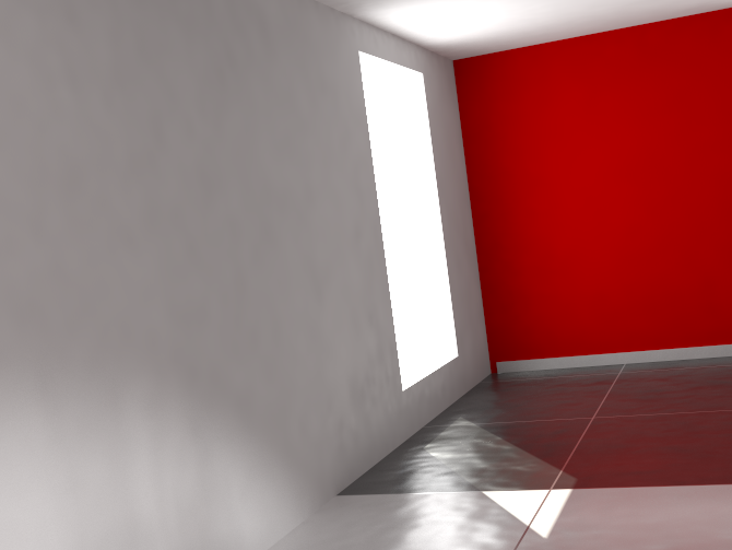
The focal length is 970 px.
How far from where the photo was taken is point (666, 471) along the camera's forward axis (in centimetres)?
455

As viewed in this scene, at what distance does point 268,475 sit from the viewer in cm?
427

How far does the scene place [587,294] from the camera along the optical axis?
7.74 m

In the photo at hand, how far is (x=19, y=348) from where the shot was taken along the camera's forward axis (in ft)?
9.57

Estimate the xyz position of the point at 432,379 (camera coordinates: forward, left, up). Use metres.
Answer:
(6.58, -0.45, -0.72)

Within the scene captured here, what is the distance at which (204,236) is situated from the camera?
400 centimetres

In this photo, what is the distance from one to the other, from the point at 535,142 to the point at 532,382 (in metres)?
1.92

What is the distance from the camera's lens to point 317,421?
4806 millimetres

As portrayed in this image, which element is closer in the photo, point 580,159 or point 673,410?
point 673,410

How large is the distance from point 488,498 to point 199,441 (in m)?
1.48

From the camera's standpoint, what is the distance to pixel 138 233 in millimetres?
3559

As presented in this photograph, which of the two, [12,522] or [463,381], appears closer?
[12,522]

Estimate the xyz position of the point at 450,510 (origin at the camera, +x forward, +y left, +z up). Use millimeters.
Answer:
(4409, -389, -1078)

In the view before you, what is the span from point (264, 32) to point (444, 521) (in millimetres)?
2456

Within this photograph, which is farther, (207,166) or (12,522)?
(207,166)

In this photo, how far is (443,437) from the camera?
19.4 ft

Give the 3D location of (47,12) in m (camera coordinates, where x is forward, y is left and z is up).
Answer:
(3.22, 1.04, 0.86)

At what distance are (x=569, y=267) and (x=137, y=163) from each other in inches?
191

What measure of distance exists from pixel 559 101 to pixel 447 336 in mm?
2099

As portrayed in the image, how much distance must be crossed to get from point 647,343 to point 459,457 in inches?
112

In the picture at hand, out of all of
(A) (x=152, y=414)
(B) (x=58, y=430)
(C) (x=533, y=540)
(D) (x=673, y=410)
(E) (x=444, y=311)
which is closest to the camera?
(B) (x=58, y=430)

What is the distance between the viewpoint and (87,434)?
3.17 m

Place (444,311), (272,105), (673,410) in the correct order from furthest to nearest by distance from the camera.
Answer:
(444,311) → (673,410) → (272,105)
